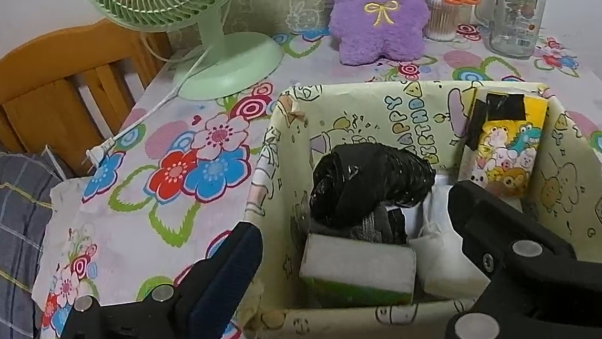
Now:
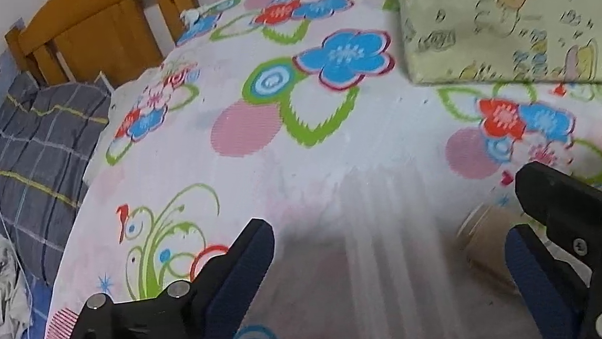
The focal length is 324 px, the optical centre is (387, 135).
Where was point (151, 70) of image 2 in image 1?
[78, 183]
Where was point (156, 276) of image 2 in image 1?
out of view
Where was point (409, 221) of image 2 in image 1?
out of view
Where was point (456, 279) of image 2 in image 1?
out of view
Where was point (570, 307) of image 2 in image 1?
on the gripper
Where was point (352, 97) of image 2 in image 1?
out of view
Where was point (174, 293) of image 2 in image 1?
on the gripper
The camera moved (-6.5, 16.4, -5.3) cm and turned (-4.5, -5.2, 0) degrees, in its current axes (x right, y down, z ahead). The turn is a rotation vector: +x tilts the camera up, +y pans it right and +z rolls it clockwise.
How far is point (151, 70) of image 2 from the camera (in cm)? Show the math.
Same point in image 1: (78, 183)
Lens distortion: too large to triangulate
Depth ~ 44.8 cm
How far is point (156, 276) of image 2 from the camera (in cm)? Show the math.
Same point in image 1: out of view, so can't triangulate
Depth ~ 13.6 cm
